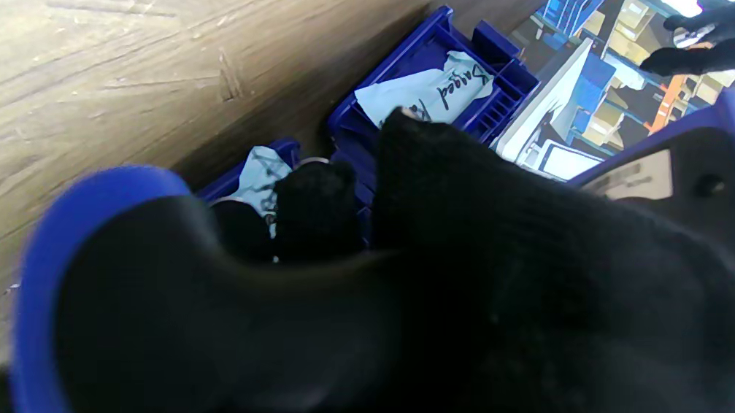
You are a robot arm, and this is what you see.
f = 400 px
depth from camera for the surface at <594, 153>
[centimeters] around 83.1 cm
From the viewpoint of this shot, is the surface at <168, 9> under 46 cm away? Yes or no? yes
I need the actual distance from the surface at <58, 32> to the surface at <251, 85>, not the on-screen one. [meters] around 0.129 m
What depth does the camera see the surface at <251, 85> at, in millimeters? around 283 mm
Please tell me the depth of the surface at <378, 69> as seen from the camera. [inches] around 16.0 in
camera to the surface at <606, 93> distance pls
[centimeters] around 91.6 cm
